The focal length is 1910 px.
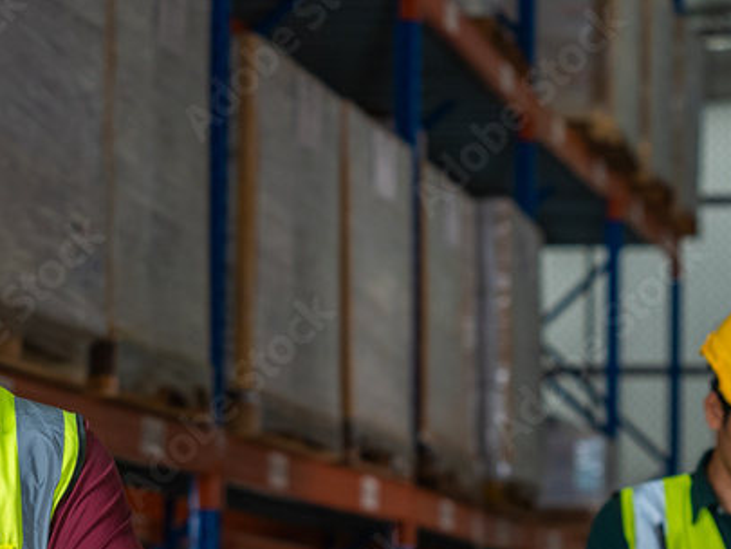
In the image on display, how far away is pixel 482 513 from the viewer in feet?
30.7

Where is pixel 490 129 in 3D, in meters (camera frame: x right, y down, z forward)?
(0.65, -0.76, 10.09)

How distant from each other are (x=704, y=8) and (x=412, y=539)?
16.1 m

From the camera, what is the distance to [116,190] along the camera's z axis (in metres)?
5.13

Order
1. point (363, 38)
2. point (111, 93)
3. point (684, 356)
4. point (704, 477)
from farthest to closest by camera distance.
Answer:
1. point (684, 356)
2. point (363, 38)
3. point (111, 93)
4. point (704, 477)

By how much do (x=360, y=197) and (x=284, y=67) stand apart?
78cm

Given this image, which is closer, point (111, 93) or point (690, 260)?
point (111, 93)

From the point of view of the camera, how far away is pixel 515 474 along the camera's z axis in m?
9.00

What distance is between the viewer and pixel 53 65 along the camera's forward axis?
4.76 m

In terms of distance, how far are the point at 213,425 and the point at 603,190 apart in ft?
17.0

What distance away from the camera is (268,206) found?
6283 mm

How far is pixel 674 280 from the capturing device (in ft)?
44.6

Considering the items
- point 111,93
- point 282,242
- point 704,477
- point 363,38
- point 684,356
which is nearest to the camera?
point 704,477

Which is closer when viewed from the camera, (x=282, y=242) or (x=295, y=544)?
(x=282, y=242)

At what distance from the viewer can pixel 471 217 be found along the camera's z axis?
28.6 feet

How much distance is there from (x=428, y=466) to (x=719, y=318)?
13.2 metres

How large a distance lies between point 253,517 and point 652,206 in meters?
3.46

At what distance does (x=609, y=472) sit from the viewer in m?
10.4

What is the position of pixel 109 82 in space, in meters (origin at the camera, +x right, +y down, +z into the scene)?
(-0.68, -0.51, 5.16)

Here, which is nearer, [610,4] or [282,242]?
[282,242]

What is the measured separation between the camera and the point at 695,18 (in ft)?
76.3

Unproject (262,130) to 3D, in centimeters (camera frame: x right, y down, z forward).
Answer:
(-33, -46, 625)

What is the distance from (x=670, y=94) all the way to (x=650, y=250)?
10398mm
